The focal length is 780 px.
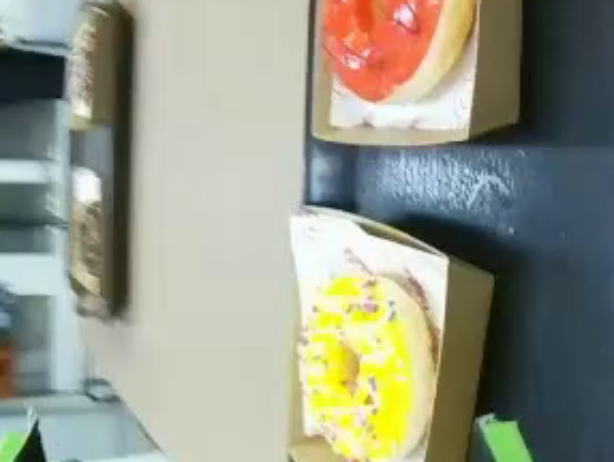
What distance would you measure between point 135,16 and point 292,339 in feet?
1.639

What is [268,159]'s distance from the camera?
53.3 cm

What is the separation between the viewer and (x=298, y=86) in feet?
1.605

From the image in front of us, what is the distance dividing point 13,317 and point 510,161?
4.236 meters

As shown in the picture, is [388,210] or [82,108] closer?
[388,210]

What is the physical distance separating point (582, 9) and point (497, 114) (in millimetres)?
53

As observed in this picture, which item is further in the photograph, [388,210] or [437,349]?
[388,210]

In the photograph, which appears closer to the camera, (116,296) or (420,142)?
(420,142)

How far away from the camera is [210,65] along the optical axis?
2.073 ft

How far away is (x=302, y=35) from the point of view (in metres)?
0.480

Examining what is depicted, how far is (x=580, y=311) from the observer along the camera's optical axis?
0.282 meters

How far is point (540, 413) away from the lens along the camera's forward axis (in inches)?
11.80

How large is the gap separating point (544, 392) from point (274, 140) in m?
0.284

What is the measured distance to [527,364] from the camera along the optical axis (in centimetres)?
30.7

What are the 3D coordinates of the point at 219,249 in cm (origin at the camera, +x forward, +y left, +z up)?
(61.9, 7.0, -1.5)

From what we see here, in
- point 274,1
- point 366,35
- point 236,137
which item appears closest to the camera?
point 366,35

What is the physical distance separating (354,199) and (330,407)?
11.6cm

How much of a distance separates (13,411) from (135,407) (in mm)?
3598

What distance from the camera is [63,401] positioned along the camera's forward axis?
4.299 m

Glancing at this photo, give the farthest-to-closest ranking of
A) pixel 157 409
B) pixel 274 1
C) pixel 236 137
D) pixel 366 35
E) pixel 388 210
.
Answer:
pixel 157 409 > pixel 236 137 > pixel 274 1 > pixel 388 210 > pixel 366 35

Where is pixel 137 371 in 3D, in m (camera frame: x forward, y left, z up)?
(0.843, 0.187, -0.157)

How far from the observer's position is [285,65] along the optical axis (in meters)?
0.506

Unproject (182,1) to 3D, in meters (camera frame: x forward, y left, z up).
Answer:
(0.692, 0.113, 0.213)
